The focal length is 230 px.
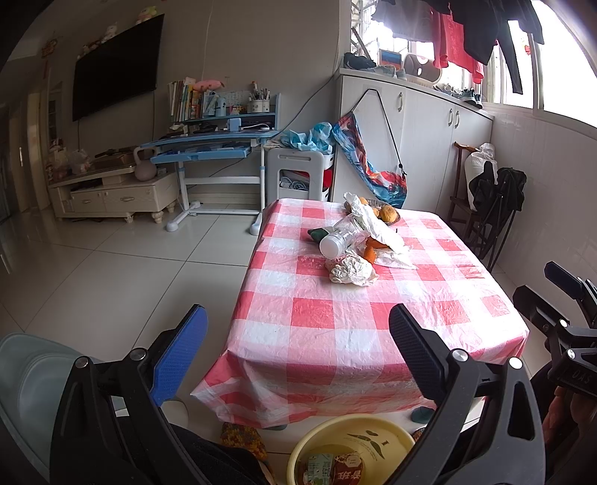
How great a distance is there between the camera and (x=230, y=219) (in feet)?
4.916

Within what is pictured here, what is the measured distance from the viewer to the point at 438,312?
0.971 ft

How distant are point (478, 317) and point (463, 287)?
0.261ft

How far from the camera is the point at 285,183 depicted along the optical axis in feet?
4.627

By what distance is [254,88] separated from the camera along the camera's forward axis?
4.157ft

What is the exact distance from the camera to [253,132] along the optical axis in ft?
3.577

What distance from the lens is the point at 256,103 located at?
1.247 metres

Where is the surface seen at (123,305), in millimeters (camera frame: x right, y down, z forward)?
(-765, 277, 775)

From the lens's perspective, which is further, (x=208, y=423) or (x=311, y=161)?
(x=311, y=161)

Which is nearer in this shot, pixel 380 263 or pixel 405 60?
pixel 380 263

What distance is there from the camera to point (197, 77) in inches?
48.24

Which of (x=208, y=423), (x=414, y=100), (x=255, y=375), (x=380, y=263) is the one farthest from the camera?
(x=414, y=100)

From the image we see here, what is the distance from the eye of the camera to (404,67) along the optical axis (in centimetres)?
116.4

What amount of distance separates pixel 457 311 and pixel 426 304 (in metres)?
0.060

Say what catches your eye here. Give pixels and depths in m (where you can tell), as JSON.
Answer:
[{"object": "crumpled paper wad", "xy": [350, 269], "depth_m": 0.342}, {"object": "yellow basin", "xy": [350, 447]}, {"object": "white cart", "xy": [299, 171], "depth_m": 1.340}, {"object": "clear plastic bottle", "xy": [337, 240]}, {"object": "blue desk", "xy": [216, 143], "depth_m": 1.077}, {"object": "red-and-white checked cloth", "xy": [335, 328], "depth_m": 0.276}]

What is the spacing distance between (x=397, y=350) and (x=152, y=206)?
1615 mm

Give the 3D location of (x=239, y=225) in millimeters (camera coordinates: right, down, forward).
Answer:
(-367, -107, 1434)

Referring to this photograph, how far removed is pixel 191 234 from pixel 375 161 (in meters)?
1.228
